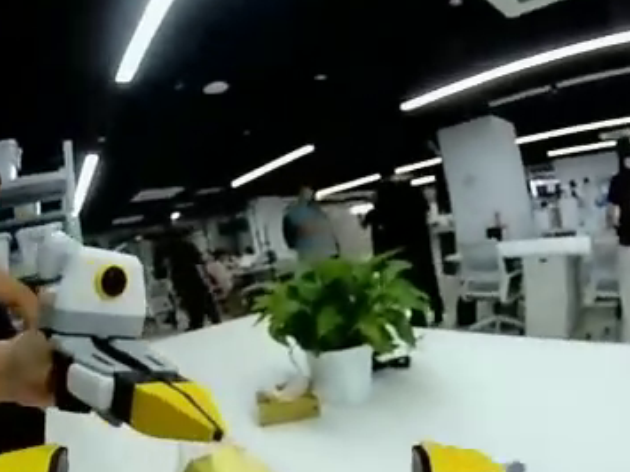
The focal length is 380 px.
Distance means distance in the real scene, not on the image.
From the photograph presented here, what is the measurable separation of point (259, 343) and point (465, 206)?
15.920ft

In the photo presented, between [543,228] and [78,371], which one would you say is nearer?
[78,371]

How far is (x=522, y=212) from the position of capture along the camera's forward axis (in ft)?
16.850

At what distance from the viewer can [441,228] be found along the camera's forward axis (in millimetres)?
5483

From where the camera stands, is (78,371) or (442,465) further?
(78,371)

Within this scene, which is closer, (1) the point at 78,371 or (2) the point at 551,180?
(1) the point at 78,371

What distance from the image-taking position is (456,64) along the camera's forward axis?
3457mm

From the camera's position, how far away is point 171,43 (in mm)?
2444

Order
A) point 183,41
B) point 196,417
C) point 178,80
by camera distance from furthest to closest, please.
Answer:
point 178,80
point 183,41
point 196,417

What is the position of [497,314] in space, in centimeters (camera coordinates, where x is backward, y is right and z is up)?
(-322.0, 176.5, -67.3)

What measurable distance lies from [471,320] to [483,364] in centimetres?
297.6

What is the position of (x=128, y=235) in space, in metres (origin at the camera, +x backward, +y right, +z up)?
(-5.345, -2.874, 0.067)

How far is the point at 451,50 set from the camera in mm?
3171

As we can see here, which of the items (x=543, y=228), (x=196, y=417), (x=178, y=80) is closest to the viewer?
(x=196, y=417)

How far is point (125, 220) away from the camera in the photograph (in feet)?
17.582

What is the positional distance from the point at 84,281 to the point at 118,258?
31 millimetres

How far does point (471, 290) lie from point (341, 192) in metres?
2.838

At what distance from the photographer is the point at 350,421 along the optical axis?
26.66 inches

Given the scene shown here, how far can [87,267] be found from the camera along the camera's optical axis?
0.224 meters

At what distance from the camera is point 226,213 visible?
5.596 m

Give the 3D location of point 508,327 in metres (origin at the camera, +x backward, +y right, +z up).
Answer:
(-3.041, 1.801, -0.749)

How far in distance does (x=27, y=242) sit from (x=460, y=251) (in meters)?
3.614

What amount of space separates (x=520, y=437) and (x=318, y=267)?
0.517 metres
